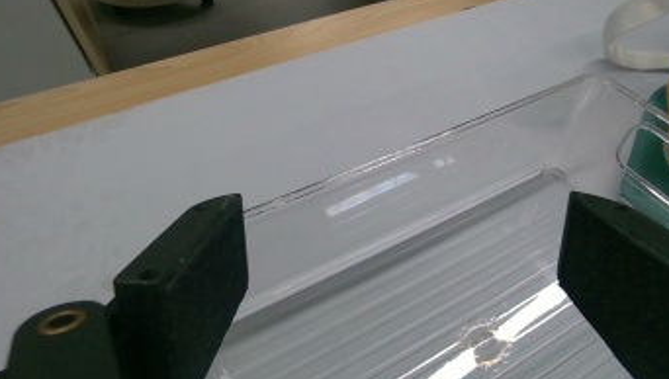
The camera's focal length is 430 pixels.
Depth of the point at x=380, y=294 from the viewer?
Approx. 23.3 centimeters.
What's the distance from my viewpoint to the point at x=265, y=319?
Approx. 22.7 centimeters.
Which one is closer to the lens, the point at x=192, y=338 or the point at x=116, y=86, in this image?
The point at x=192, y=338.
